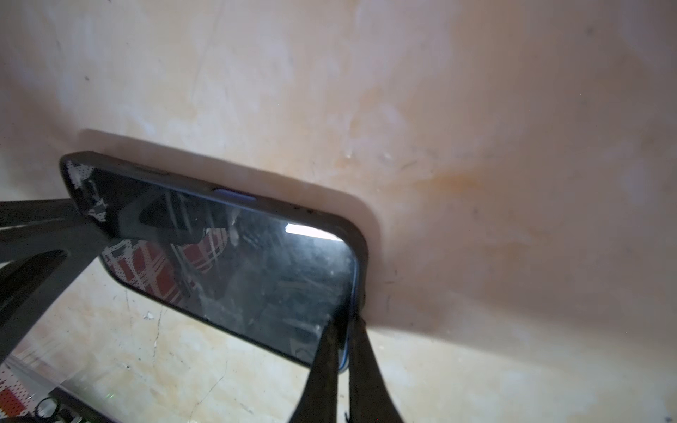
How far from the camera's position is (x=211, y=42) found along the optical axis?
66 millimetres

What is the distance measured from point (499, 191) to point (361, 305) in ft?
0.182

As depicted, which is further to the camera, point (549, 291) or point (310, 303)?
point (310, 303)

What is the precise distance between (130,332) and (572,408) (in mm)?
265

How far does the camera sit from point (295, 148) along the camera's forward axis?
7.2 cm

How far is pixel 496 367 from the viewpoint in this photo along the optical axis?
0.081 meters

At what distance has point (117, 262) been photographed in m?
0.123

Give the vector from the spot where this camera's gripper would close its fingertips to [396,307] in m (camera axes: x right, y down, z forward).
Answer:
(0.020, -0.016, -0.009)

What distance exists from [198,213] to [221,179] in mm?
16

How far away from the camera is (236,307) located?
10.4cm

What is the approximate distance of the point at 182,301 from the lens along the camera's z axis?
0.116m

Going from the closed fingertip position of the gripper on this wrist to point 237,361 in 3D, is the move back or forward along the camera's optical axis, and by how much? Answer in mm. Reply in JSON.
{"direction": "forward", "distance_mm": 49}

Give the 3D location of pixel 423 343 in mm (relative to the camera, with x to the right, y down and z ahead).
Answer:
(30, 48, 88)

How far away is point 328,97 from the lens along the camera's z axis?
0.062 metres

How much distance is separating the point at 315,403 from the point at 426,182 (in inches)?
2.34

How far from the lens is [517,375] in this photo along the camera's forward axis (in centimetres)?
8.0

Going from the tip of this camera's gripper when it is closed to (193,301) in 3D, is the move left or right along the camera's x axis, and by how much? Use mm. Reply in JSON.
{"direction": "left", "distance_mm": 71}

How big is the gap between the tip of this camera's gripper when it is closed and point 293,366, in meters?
0.049

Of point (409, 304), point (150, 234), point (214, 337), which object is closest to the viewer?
point (409, 304)

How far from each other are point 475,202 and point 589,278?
34 millimetres

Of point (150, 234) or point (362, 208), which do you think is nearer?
point (362, 208)

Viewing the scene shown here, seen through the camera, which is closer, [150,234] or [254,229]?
[254,229]

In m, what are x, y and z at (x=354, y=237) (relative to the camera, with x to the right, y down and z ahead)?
(0.003, 0.009, 0.075)

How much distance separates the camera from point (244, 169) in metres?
0.081

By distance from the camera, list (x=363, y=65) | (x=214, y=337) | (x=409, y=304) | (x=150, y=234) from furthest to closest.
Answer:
(x=214, y=337)
(x=150, y=234)
(x=409, y=304)
(x=363, y=65)

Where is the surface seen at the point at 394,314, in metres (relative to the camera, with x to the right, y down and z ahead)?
(0.019, 0.037, 0.087)

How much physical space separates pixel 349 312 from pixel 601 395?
0.080 metres
